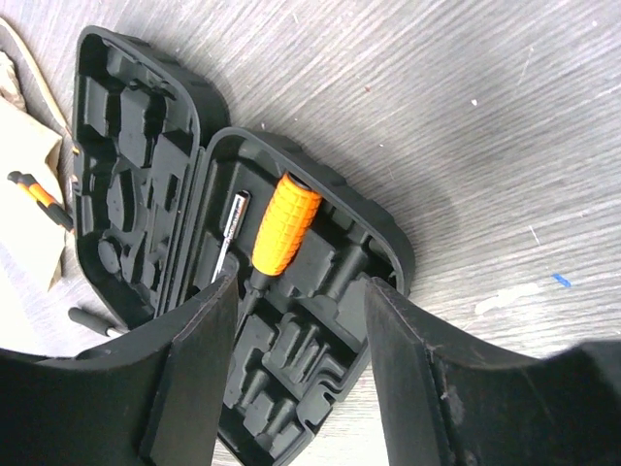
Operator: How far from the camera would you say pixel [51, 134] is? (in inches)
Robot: ~15.9 inches
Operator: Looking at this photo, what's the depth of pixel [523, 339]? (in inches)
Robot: ~7.2 inches
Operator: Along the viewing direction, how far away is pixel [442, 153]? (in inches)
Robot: ~7.1 inches
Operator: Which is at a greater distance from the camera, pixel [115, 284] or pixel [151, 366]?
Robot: pixel [115, 284]
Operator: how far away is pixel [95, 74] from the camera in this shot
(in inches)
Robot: ~11.6 inches
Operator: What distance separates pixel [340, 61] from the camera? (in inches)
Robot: ~7.7 inches
